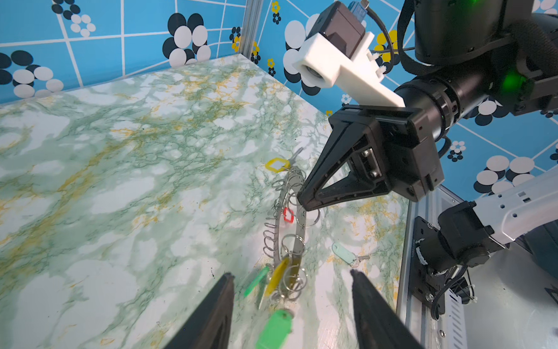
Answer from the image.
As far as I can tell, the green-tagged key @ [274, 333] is 29.5 centimeters from the camera.
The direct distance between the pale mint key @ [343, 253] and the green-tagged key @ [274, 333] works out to 17.6 centimeters.
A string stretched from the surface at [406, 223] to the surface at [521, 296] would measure 29.9 centimeters.
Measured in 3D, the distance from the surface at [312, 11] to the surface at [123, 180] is 64.0 centimeters.
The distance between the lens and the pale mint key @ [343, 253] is 40.2 centimeters.
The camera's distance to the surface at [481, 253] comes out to 34.5 centimeters.
